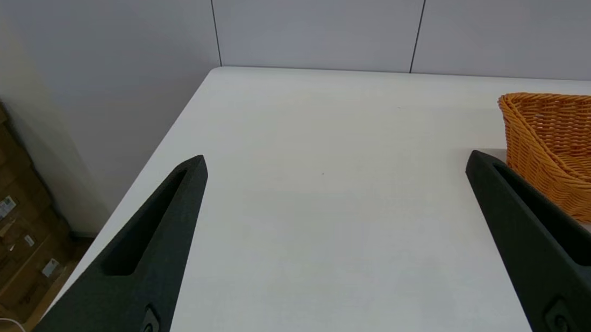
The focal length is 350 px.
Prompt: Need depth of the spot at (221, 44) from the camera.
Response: 26.9 in

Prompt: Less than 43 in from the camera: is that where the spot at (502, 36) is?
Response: yes

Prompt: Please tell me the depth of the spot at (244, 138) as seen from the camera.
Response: 19.8 in

